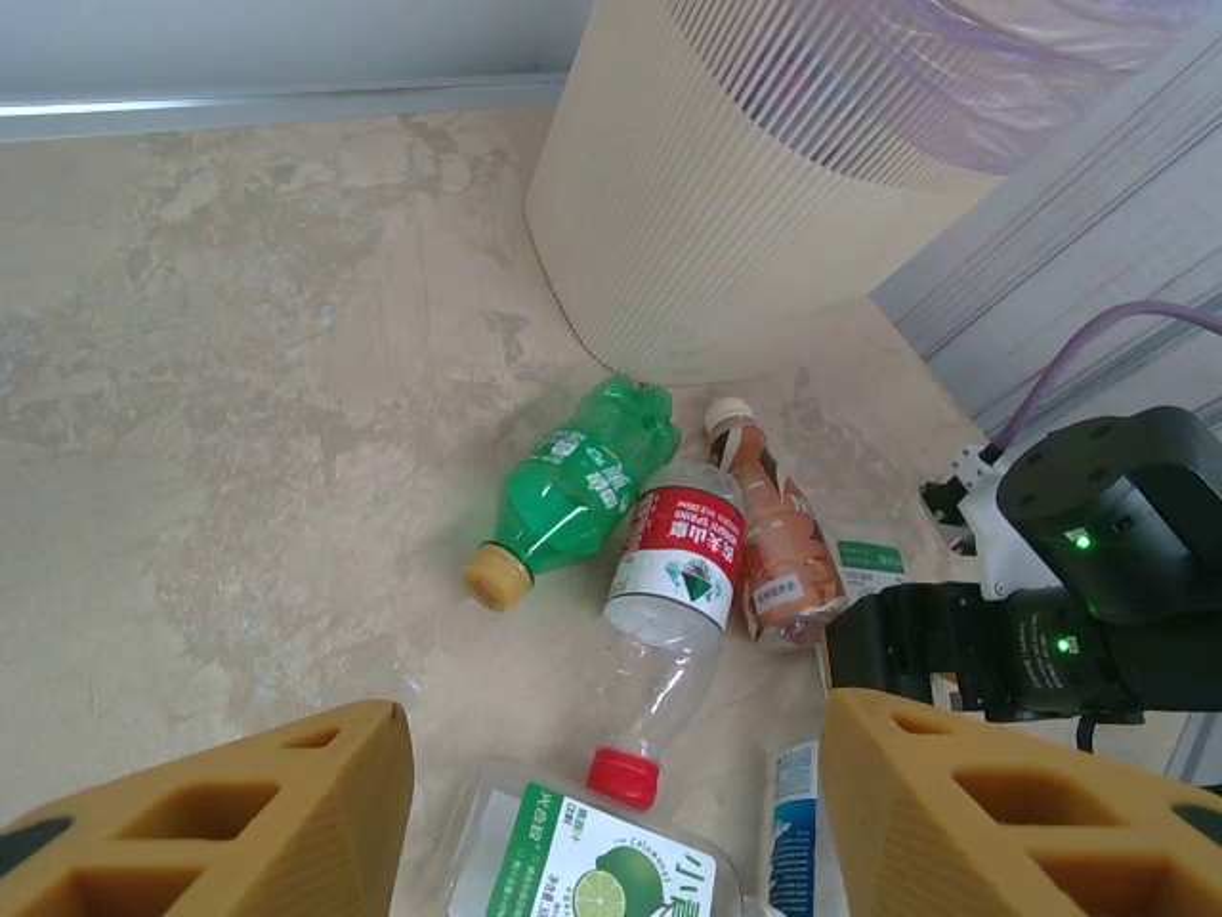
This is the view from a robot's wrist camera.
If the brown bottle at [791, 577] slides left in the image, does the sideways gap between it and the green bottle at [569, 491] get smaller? yes
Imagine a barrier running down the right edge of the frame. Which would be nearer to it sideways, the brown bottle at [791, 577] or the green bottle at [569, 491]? the brown bottle
